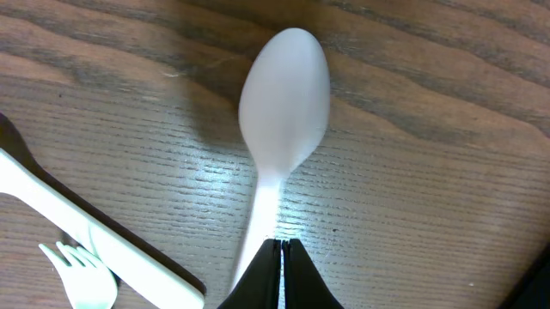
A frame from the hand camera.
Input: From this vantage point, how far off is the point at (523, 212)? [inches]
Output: It's about 5.6 in away.
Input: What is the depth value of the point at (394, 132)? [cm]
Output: 11.9 cm, roughly.
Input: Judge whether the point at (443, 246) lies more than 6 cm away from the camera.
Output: yes
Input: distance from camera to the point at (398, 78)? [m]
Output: The point at (398, 78) sits about 0.110 m away.
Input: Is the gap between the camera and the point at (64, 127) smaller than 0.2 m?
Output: yes
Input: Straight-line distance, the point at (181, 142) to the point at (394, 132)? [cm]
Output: Around 9.0 cm, point to point.
